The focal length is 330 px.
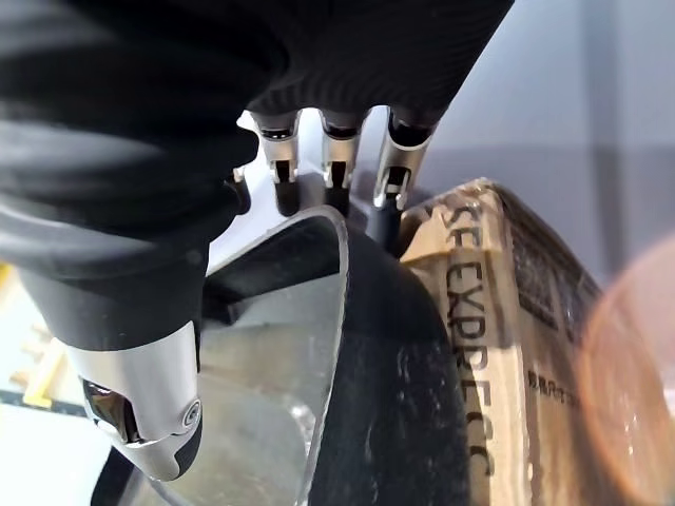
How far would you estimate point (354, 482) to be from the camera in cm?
6.8

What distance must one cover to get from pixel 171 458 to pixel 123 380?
0.03m

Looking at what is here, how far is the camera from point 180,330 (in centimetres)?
7.2

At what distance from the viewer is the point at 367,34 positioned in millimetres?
64

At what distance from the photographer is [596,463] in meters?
0.10

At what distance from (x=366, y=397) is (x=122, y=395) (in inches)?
2.13

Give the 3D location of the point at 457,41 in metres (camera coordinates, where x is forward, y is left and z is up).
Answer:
(0.069, -0.028, 0.047)

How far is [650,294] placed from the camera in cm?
13.5

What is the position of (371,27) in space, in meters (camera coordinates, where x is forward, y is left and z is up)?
(0.063, -0.009, 0.046)

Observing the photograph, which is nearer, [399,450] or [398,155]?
[399,450]

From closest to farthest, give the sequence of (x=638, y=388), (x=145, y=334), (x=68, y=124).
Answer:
(x=68, y=124) < (x=145, y=334) < (x=638, y=388)

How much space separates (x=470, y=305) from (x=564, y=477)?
0.162ft

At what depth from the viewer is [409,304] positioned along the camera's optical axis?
0.10m

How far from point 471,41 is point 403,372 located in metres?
0.08

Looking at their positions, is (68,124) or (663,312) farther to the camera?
(663,312)

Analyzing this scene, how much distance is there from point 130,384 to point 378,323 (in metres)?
0.06

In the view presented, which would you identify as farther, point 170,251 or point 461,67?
point 461,67

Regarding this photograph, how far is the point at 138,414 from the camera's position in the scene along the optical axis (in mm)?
77

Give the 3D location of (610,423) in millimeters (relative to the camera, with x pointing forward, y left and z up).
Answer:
(109, -95, -51)

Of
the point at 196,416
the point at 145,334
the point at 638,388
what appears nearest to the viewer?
the point at 145,334

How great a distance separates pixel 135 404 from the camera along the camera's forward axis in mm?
75

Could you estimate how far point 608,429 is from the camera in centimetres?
10.8
